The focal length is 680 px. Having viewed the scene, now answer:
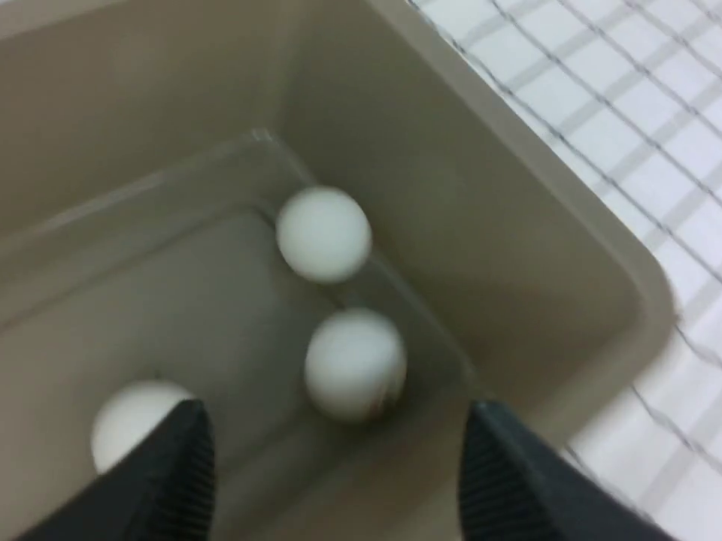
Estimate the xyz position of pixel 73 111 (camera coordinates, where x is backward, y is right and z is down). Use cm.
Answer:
(-25.1, -10.8, -6.0)

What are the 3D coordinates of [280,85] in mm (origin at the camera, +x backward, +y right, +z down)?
(-309, -37, -84)

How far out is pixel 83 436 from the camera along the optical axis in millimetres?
240

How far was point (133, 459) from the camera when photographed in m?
0.09

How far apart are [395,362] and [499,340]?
47mm

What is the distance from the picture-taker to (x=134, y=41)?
9.67 inches

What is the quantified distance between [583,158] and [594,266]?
17.3 centimetres

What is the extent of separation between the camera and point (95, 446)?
0.706ft

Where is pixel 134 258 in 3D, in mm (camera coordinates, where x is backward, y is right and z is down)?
(-279, -94, -5)

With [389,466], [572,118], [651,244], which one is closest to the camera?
[389,466]

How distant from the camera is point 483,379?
29.0 centimetres

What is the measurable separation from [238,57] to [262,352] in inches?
4.94

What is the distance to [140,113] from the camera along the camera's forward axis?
27.5 centimetres

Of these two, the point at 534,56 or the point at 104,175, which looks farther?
the point at 534,56

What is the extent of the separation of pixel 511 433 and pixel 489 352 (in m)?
0.18

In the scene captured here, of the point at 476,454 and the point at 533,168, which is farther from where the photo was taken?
the point at 533,168

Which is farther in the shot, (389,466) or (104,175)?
(104,175)

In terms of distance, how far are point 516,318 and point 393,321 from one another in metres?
0.06

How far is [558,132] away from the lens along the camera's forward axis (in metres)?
0.39

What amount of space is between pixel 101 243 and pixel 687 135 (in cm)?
34.2

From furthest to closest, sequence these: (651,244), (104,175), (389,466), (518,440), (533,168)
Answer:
(651,244)
(104,175)
(389,466)
(533,168)
(518,440)

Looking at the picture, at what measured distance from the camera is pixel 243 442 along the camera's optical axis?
255 millimetres

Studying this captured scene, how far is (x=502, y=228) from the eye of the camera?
0.835ft
